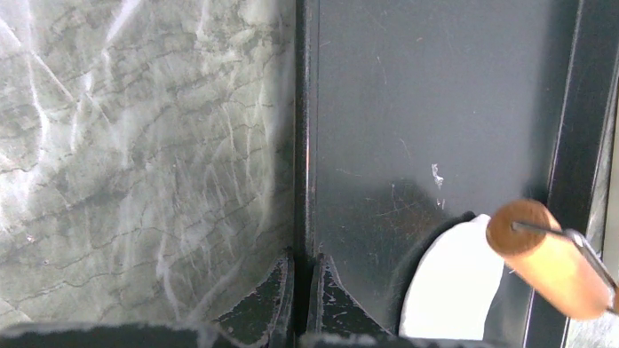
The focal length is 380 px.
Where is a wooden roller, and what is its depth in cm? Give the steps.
Location: (542, 257)
Endpoints: (528, 282), (571, 242)
Span in the image = sqrt((571 - 528)^2 + (282 - 242)^2) = 59 px
Physical span: about 2.8 cm
Distance = focal length * physical span / span in the image = 380 * 2.8 / 59 = 18.0 cm
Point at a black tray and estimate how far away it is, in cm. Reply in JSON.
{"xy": [466, 86], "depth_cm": 19.7}
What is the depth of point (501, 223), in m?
0.183
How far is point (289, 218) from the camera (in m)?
0.153
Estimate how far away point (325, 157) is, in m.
0.154
